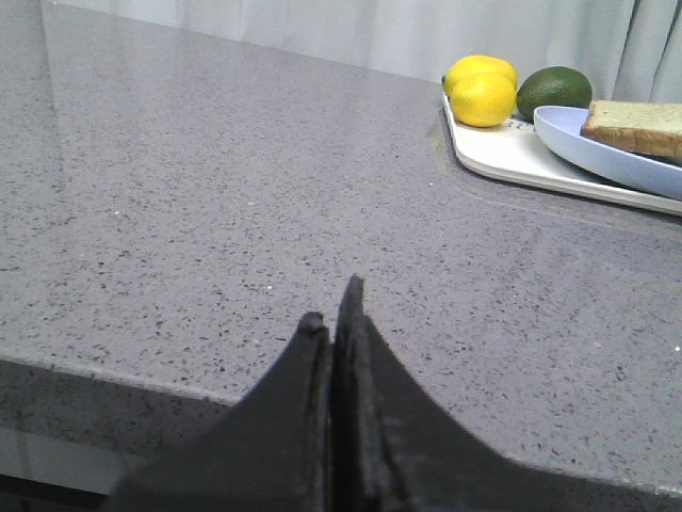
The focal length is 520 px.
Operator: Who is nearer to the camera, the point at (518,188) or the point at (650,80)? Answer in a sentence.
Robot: Comparing how far the point at (518,188) and the point at (650,80) are from the camera, the nearer is the point at (518,188).
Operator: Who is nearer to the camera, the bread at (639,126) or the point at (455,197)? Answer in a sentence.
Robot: Comparing how far the bread at (639,126) and the point at (455,197) are from the camera, the nearer is the point at (455,197).
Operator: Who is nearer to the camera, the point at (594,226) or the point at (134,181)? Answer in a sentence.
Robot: Comparing how far the point at (594,226) and the point at (134,181) are from the camera, the nearer is the point at (134,181).
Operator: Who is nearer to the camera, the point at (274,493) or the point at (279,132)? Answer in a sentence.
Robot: Comparing how far the point at (274,493) and the point at (279,132) are from the camera, the nearer is the point at (274,493).
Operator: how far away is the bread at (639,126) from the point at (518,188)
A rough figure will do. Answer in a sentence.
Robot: The segment joining the point at (518,188) and the bread at (639,126) has a length of 12 cm.
